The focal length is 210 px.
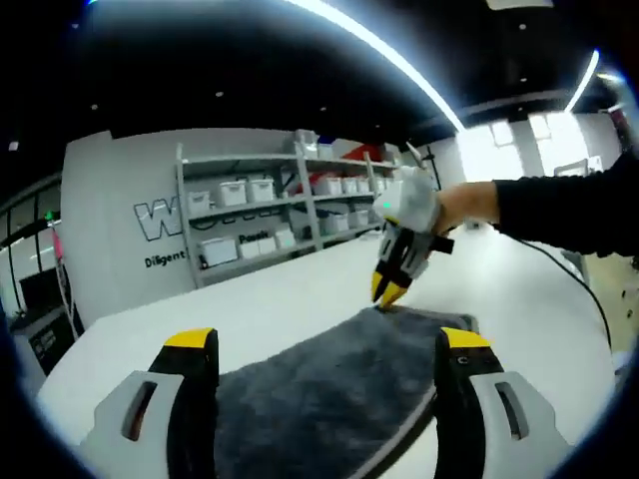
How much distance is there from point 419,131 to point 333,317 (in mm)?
5477

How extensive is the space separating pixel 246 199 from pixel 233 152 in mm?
1025

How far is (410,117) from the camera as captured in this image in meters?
3.69

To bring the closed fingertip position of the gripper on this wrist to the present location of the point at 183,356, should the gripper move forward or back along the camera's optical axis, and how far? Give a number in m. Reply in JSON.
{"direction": "back", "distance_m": 0.053}

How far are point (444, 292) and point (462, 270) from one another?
0.12 m

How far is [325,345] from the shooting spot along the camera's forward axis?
0.23 metres

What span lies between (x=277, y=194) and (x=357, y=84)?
6.776 feet

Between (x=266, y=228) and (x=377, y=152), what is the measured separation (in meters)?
3.50

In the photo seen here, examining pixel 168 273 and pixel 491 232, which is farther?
pixel 168 273

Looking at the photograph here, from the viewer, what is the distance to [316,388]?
0.518 ft

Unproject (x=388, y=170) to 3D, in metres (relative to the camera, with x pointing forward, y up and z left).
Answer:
(4.534, 1.576, -1.516)

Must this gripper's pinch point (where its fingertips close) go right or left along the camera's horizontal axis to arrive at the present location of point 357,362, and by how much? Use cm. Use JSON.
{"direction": "right", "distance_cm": 3.8}

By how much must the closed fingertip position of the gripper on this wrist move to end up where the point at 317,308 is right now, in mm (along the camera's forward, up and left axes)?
(305, -97, 10)

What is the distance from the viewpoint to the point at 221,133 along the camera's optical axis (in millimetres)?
2533

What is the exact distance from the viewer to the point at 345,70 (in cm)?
209.2

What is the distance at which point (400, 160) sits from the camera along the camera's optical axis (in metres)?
4.99

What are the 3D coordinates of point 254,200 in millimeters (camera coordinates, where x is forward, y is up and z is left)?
(2167, 414, 737)

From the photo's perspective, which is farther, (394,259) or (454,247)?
(454,247)

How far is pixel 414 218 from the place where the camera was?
235 millimetres

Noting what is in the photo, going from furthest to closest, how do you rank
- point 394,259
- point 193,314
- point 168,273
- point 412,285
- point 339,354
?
point 168,273 → point 193,314 → point 412,285 → point 394,259 → point 339,354

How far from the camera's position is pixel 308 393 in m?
0.15

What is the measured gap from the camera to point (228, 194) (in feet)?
6.40

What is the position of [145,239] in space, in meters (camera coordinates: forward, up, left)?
(1.817, -0.015, 2.060)

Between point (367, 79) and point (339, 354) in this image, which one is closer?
point (339, 354)

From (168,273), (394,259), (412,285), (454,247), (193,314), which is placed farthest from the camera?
(168,273)

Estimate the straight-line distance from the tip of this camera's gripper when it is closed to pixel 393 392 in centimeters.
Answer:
9.7

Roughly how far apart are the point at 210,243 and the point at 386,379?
227.3cm
